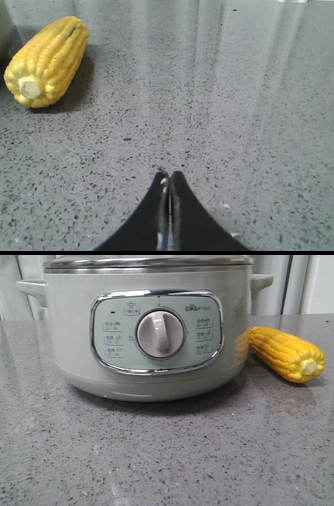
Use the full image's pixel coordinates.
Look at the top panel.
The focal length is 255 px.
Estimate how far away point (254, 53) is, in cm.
34.4
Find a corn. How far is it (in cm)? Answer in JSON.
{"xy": [47, 59], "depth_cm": 20.6}
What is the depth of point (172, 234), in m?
0.118
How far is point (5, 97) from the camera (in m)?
0.241
